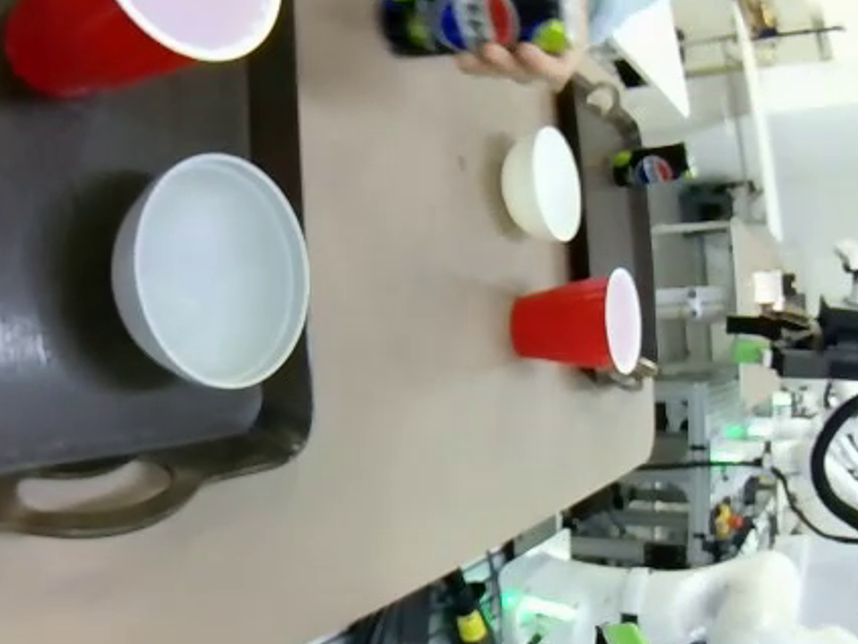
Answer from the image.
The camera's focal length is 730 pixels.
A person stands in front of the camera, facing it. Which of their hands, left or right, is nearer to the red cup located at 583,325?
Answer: left
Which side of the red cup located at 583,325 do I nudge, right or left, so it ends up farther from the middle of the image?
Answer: left
